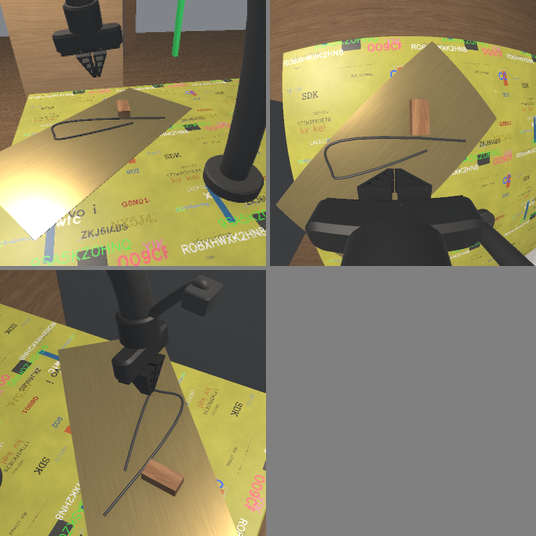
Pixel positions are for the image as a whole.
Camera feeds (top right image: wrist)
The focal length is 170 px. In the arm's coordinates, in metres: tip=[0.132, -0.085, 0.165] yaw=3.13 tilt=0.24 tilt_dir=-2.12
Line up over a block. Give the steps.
Block: pixel (419, 117)
Going straight down, the gripper lands at: (385, 153)
Error right in the picture: about 0.055 m
Error up in the picture: about 0.061 m
Picture right, in the arm's axes = (cos(yaw), sin(yaw)) = (cos(3.13), sin(3.13)) = (-1.000, 0.012)
Picture up, in the arm's axes = (-sin(yaw), cos(yaw)) = (-0.012, -1.000)
Move = error right * picture right + error up * picture up = 0.055 * (-1.000, 0.012) + 0.061 * (-0.012, -1.000) = (-0.056, -0.060) m
New position = tip + move = (0.132, -0.085) + (-0.056, -0.060) = (0.076, -0.145) m
Distance to move = sqrt((-0.056)^2 + (-0.060)^2) = 0.082 m
Already lined up (within 0.02 m)? 0.082 >= 0.02, so no
